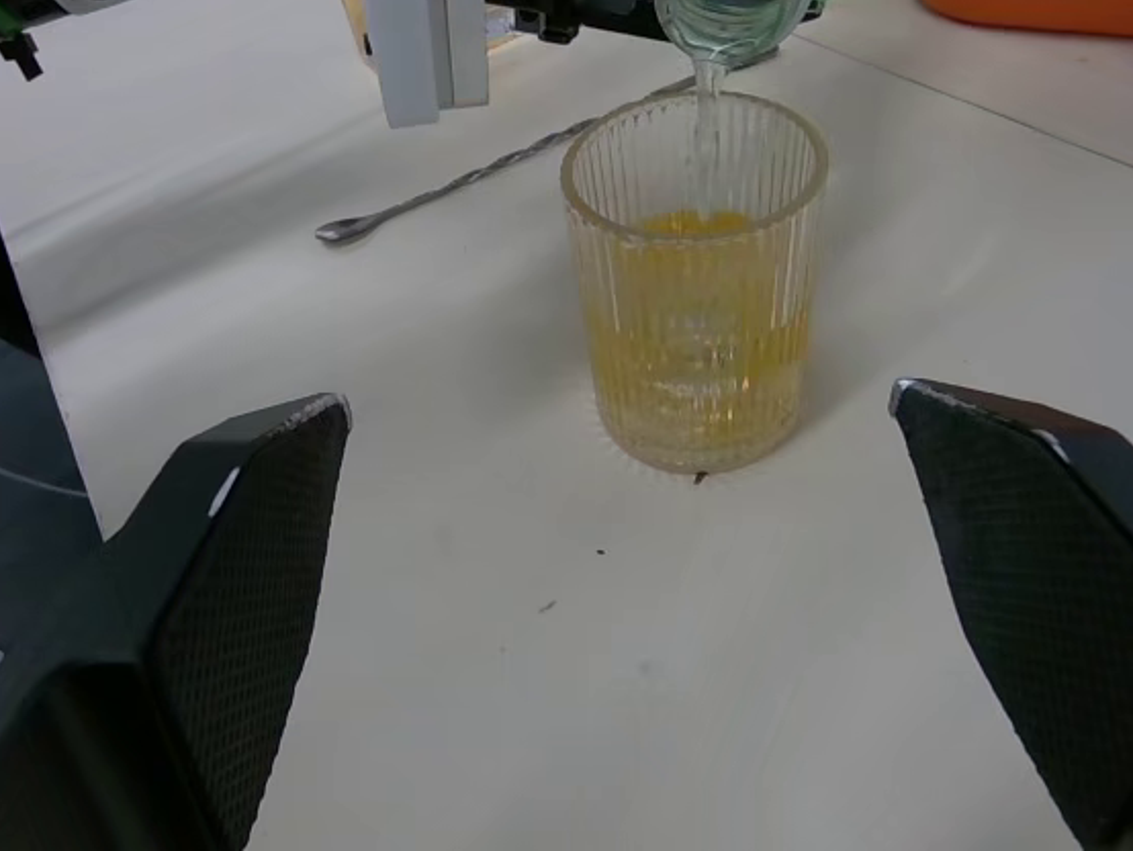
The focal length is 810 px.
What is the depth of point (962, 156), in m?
0.330
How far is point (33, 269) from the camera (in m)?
0.382
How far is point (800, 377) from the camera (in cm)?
24.6
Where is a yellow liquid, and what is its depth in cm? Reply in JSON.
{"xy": [671, 307], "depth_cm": 21.2}
